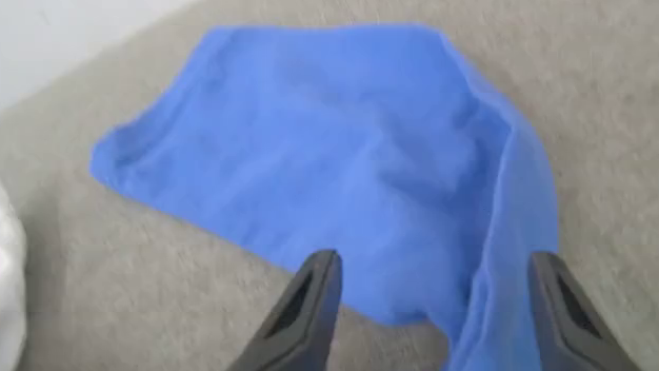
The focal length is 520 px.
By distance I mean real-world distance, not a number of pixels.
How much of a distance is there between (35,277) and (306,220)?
0.13m

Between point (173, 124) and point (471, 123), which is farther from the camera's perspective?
point (173, 124)

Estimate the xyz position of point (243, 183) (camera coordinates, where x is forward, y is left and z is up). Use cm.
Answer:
(19.5, 3.0, 0.0)

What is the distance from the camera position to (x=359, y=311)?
146mm

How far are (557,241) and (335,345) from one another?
70 mm

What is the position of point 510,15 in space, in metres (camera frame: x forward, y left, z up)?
(0.199, -0.071, 0.068)

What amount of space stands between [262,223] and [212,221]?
24 millimetres

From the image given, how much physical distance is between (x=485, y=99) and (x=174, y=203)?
125 mm

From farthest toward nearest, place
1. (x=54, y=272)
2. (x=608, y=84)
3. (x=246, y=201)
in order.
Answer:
(x=54, y=272) > (x=246, y=201) > (x=608, y=84)

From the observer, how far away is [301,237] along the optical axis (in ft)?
0.55

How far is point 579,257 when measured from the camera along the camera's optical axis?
133 mm

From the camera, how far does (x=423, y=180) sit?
153 mm

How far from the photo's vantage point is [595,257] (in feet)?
0.43

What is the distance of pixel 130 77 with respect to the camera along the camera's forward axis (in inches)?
12.25

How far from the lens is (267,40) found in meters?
0.24

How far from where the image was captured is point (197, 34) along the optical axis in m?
0.31

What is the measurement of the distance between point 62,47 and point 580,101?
0.46 metres

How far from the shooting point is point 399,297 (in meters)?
0.13

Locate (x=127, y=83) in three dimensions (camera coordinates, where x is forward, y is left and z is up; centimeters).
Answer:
(30.7, 10.6, 5.4)

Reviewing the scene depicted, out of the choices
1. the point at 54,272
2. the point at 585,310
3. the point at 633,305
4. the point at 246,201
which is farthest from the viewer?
the point at 54,272

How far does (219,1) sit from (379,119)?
19.2 cm

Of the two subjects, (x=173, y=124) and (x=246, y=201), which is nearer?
(x=246, y=201)

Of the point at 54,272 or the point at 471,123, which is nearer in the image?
the point at 471,123
